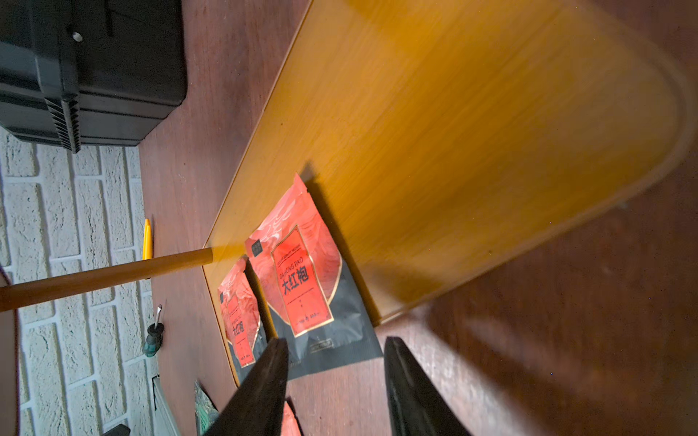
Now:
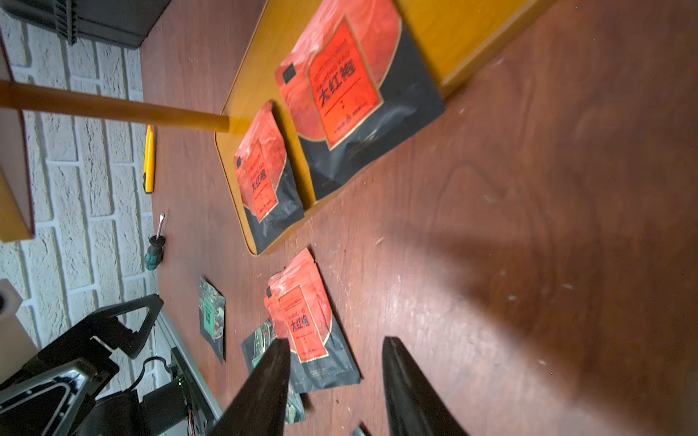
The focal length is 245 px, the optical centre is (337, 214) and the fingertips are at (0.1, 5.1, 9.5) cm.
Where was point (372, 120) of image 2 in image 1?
[326, 329]
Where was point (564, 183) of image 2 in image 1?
out of view
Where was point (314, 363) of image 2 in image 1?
out of view
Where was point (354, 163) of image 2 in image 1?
[317, 361]
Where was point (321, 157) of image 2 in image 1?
[288, 338]
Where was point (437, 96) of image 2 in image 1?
[376, 336]
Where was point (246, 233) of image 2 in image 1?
[231, 365]
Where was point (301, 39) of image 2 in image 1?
[265, 222]
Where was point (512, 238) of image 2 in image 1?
out of view
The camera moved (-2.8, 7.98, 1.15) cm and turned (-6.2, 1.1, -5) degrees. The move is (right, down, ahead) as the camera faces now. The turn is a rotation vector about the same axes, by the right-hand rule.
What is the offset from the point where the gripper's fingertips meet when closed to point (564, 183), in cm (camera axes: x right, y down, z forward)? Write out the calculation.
In image 1: out of view, so can't triangulate
Depth by eye ≈ 8.2 cm
Right of the camera ≈ 7.7 cm
Down from the camera ≈ -0.9 cm
Offset = (right, down, depth) - fingertips = (7.7, -0.9, 8.2) - (0.1, 5.1, 9.5) = (7.6, -6.0, -1.3) cm
Between the fingers? no
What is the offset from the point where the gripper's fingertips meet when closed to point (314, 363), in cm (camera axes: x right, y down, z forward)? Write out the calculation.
In image 1: out of view, so can't triangulate
Depth by eye ≈ 18.7 cm
Right of the camera ≈ -1.8 cm
Down from the camera ≈ 10.7 cm
Offset = (right, down, depth) - fingertips = (-1.8, 10.7, 18.7) - (0.1, 5.1, 9.5) = (-1.9, 5.6, 9.2) cm
Between the fingers? no
